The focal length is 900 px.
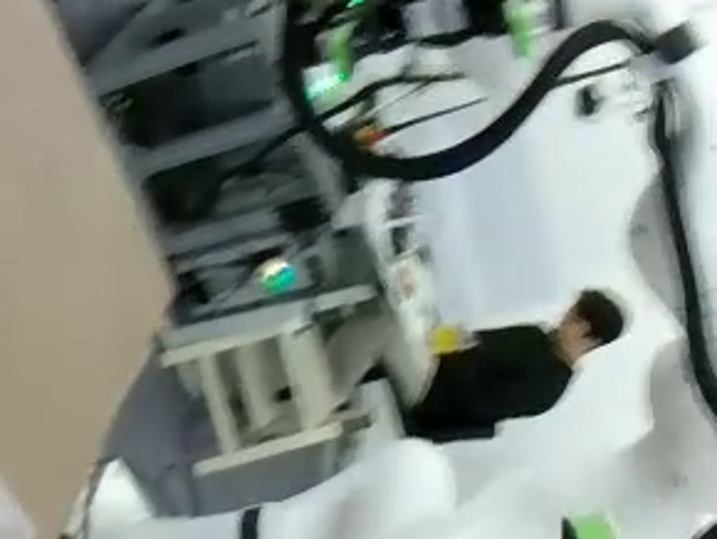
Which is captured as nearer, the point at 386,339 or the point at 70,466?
the point at 70,466

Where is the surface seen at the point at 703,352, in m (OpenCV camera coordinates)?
(0.271, 0.062, 0.668)

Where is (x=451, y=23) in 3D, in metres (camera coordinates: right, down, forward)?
(0.061, -0.159, 0.563)

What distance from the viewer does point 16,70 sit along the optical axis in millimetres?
729

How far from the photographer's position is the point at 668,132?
65.1 centimetres

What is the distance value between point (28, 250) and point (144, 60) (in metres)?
1.692

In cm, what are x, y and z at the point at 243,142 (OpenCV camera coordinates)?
(-30.1, -33.9, 234.6)

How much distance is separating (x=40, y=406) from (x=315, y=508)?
310 mm

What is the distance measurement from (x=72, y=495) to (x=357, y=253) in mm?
2011

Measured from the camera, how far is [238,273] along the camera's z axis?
105.99 inches

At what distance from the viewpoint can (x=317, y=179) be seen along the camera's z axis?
98.73 inches

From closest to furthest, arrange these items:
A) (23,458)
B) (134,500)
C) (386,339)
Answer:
(23,458) < (134,500) < (386,339)

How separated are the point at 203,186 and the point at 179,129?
206mm

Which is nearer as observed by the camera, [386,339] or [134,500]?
[134,500]

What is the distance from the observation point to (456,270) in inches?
98.00

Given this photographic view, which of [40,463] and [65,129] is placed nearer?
[40,463]

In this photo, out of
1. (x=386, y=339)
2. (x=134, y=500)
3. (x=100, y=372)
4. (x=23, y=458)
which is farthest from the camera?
(x=386, y=339)

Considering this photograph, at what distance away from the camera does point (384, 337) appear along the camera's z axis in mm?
2647

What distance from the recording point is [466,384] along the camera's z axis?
7.686 ft

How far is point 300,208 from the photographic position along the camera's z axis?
256.5 centimetres

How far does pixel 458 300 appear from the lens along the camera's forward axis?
2.526 meters

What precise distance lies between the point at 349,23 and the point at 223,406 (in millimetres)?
2399

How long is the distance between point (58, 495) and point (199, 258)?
2.050 m
